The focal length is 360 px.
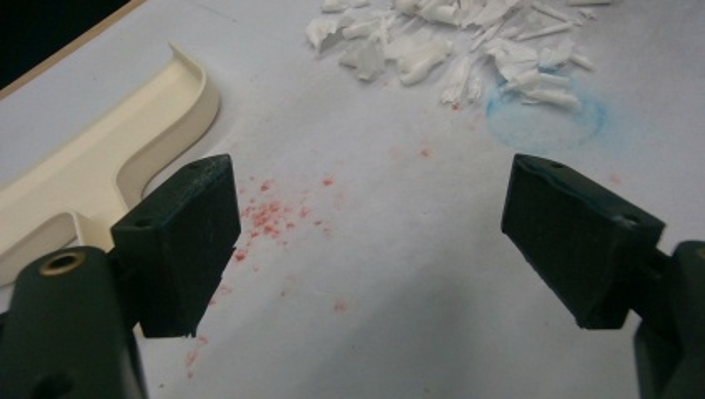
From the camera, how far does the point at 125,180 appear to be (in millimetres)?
184

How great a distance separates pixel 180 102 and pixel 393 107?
0.14 meters

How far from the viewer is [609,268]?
6.9 cm

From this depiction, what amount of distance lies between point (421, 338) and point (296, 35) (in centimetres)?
20.8

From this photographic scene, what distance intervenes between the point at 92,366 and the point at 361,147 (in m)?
0.14

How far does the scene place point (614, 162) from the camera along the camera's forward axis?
0.13 meters

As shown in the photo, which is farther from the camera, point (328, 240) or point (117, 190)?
point (117, 190)

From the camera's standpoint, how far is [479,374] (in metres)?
0.11

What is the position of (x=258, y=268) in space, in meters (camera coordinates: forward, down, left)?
(0.151, 0.029, 0.039)

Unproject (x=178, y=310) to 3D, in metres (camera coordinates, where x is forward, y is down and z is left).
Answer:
(0.074, 0.023, 0.036)

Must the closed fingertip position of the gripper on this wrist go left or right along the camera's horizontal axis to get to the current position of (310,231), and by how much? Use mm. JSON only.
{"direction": "left", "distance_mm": 23}

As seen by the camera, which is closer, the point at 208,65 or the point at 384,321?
the point at 384,321

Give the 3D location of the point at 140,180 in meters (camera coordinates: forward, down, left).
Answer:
(0.193, -0.011, 0.114)

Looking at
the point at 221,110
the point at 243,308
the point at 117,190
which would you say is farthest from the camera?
the point at 221,110

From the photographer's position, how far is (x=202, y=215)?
85 mm

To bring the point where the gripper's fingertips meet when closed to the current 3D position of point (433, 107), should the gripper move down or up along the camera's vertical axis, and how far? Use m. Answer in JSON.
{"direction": "up", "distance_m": 0.040}

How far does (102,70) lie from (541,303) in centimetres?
35.8

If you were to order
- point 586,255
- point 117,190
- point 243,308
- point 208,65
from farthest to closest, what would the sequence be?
point 208,65, point 117,190, point 243,308, point 586,255

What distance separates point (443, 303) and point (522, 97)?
0.329 ft

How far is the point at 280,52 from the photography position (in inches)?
9.33

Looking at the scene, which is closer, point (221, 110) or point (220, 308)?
point (220, 308)

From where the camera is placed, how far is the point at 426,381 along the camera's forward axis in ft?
0.37

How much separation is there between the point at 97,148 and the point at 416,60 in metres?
0.21

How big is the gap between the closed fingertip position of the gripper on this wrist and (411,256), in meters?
0.04

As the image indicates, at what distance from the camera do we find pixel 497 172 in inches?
5.68

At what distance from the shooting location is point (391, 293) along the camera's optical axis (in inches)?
5.11

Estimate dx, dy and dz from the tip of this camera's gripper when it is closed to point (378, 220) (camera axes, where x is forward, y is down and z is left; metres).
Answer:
(0.040, 0.013, -0.006)
